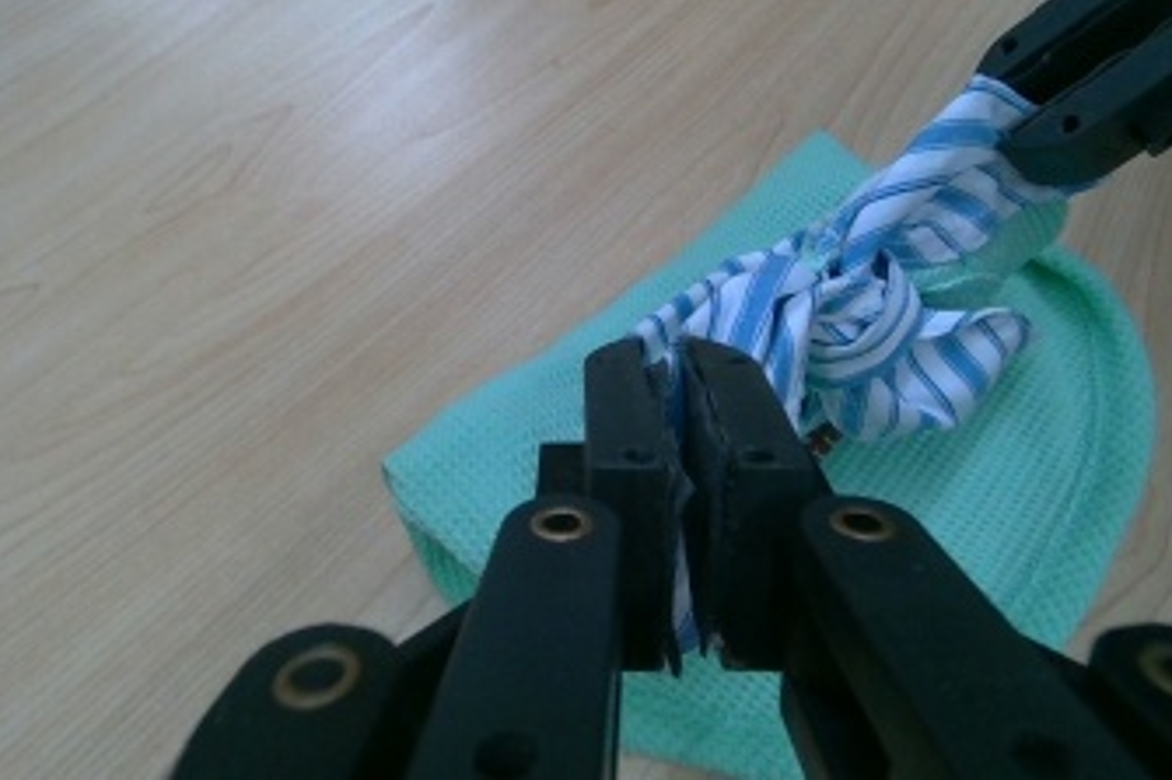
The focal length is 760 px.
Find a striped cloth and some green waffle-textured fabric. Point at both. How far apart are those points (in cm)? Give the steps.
Striped cloth: at (879, 365), depth ≈ 15.5 cm
Green waffle-textured fabric: at (1019, 484), depth ≈ 18.0 cm
Offset across the image ≈ 5.2 cm
Depth offset = 18.0 - 15.5 = 2.5 cm
Distance = √(offset across the image² + depth offset²) = √(5.2² + 2.5²) = 5.8 cm
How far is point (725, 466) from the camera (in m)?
0.08
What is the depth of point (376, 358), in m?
0.21
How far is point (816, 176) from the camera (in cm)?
21.8
